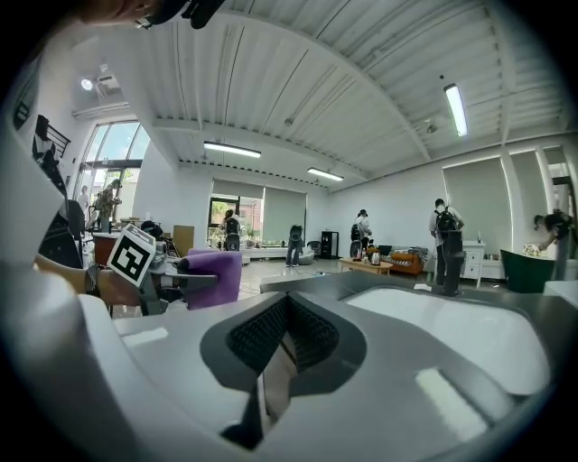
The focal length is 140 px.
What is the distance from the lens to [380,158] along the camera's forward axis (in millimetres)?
2944

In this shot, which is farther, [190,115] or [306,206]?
[306,206]

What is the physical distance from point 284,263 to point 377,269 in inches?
109.75

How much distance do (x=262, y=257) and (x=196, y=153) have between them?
3.712m

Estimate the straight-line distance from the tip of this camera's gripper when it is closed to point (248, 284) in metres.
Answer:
2.485

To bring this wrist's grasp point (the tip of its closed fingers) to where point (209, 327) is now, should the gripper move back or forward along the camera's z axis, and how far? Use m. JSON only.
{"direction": "back", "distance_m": 0.041}

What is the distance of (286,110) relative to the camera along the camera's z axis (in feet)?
6.216

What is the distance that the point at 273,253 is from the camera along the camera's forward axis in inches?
178.47

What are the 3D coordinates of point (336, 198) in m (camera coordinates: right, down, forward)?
(1.938, -0.910, 5.164)

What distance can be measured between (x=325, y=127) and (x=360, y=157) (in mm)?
1429

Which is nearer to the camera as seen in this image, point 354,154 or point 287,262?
point 354,154

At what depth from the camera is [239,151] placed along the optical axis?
8.349 ft

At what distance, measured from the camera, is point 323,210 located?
553.4 cm

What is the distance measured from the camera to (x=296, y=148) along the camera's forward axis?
2804 millimetres

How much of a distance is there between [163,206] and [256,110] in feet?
12.060

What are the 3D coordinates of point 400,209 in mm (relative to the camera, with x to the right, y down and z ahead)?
(3101, -333, 3099)

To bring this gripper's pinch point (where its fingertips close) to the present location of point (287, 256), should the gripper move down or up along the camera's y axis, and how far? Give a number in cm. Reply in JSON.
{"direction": "down", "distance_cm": 94.4}

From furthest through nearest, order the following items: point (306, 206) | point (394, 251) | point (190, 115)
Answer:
1. point (306, 206)
2. point (394, 251)
3. point (190, 115)

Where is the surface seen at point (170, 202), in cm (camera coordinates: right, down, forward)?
(-349.2, -57.9, 332.3)

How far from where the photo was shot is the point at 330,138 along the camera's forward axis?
2536mm

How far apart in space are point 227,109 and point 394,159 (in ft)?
12.979

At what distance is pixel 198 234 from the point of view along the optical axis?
12.284 ft

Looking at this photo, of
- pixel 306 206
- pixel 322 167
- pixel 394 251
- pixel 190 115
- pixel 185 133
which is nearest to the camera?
pixel 190 115

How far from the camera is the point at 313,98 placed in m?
1.620

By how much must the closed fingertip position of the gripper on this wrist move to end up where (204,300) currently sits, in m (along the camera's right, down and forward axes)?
(-0.160, 0.107, 0.122)

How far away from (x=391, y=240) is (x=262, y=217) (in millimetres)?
4118
